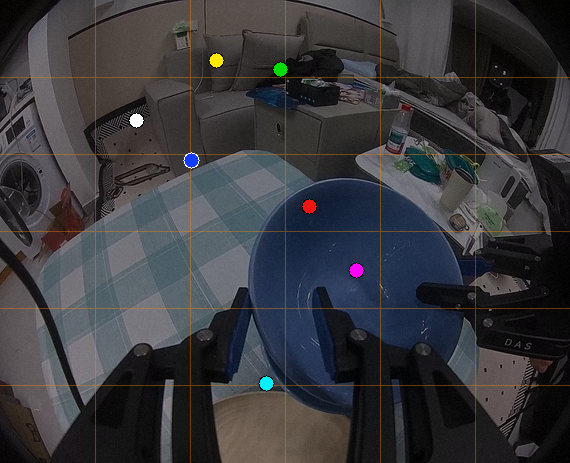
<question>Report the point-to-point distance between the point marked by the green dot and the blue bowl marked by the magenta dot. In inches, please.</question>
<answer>56.6 inches</answer>
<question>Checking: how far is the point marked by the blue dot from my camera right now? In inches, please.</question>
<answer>41.0 inches</answer>
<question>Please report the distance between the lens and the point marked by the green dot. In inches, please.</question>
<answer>43.5 inches</answer>
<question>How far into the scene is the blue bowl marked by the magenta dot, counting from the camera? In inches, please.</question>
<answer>7.6 inches</answer>
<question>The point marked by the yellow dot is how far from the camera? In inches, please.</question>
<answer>40.7 inches</answer>
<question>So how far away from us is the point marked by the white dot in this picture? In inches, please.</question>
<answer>47.4 inches</answer>
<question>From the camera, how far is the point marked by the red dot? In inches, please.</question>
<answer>6.6 inches</answer>
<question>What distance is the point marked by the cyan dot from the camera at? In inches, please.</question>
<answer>8.6 inches</answer>
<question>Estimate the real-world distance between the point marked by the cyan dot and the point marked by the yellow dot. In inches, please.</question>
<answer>63.7 inches</answer>
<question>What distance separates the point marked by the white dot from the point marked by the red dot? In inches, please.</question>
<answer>69.1 inches</answer>
